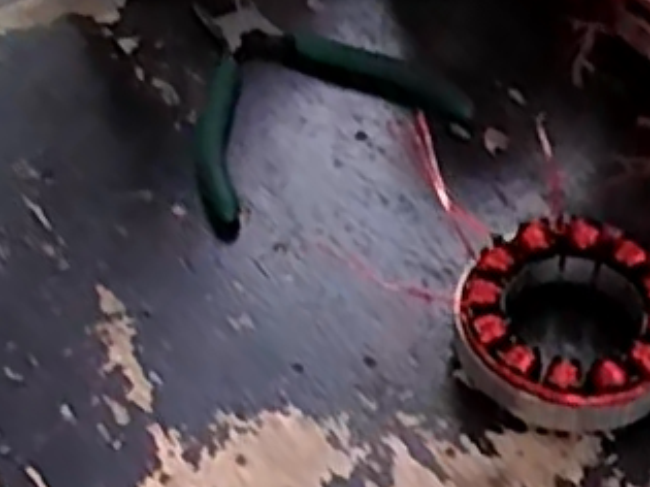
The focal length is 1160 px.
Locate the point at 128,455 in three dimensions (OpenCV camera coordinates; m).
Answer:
(-0.072, 0.078, 0.428)

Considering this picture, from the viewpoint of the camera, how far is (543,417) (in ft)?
1.390

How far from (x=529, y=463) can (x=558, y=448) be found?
0.014 metres

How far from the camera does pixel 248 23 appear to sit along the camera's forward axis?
1.907ft

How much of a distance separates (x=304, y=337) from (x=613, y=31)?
0.237 meters

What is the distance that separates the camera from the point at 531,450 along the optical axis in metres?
0.427

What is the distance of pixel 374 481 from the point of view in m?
0.420

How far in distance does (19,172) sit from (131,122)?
57mm

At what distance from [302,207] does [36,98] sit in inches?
5.78

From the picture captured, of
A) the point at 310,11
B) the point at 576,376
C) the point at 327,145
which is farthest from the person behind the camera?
the point at 310,11

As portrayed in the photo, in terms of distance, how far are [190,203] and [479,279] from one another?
0.462 ft

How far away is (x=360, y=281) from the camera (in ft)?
1.590

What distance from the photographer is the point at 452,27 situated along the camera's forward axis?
598mm

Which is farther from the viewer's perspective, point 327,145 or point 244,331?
point 327,145

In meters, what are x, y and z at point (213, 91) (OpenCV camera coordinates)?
(-0.053, -0.072, 0.557)

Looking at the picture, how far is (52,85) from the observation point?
1.862 ft

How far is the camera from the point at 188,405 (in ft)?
1.450

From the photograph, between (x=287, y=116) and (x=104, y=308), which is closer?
(x=104, y=308)

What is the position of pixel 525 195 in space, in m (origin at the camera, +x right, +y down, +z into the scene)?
(0.089, -0.021, 0.511)

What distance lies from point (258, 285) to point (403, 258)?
63 millimetres

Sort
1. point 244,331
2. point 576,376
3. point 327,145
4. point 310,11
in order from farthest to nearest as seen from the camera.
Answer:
point 310,11
point 327,145
point 244,331
point 576,376

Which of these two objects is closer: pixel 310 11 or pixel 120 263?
pixel 120 263

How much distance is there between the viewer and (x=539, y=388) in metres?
0.417
